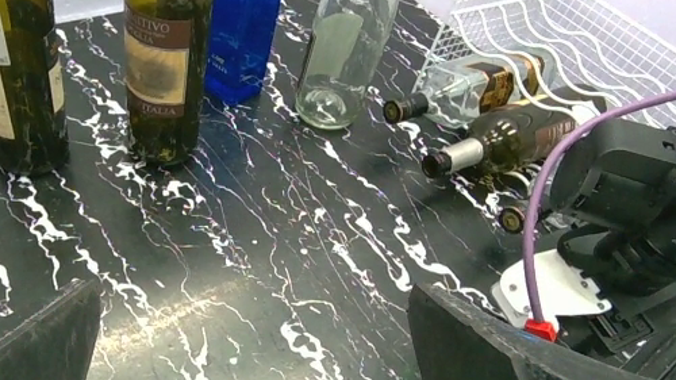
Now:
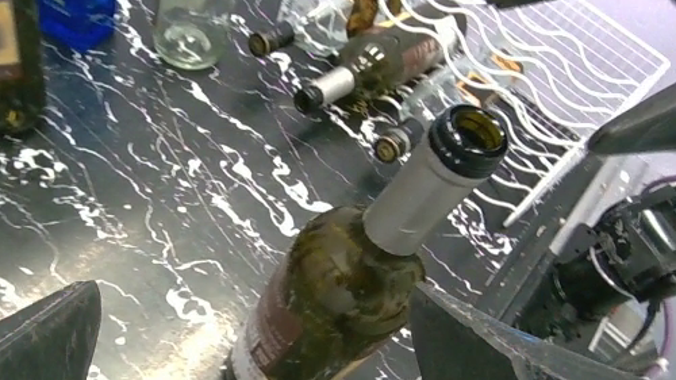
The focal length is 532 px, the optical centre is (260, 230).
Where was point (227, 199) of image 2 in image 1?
[347, 248]
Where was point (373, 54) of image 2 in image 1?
[505, 129]
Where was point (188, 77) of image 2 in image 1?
[322, 136]
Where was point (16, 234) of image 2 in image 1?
[156, 251]
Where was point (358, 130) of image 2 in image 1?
[483, 202]
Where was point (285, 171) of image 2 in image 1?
[406, 230]
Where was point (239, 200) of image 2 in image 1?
[359, 251]
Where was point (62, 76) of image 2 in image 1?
[212, 123]
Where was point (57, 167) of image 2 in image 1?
[197, 199]
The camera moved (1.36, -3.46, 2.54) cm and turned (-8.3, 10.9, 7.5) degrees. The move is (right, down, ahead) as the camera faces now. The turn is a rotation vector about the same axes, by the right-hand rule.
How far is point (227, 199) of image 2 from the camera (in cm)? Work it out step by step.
Same point in image 1: (347, 248)
Lens distortion: small
Without the rotation = (347, 248) rotated by (8.3, -10.9, -7.5) degrees = (242, 166)
Disparity in y = 166 - 199 = -33 px
Pixels from centre = 166 - 230 = -64 px
Depth = (focal length × move down - pixels from centre × move ahead) / disparity = (532 × (-3.46) - (-64) × 2.54) / (-33) = (-1840.72 - (-162.56)) / (-33) = -1678.16 / (-33) = 50.9 cm
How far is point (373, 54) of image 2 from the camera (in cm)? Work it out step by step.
Same point in image 1: (505, 129)
Lens distortion: small
Without the rotation = (505, 129) rotated by (8.3, -10.9, -7.5) degrees = (379, 31)
Disparity in y = 31 - 54 = -23 px
Pixels from centre = 31 - 230 = -199 px
Depth = (focal length × move down - pixels from centre × move ahead) / disparity = (532 × (-3.46) - (-199) × 2.54) / (-23) = (-1840.72 - (-505.46)) / (-23) = -1335.26 / (-23) = 58.1 cm
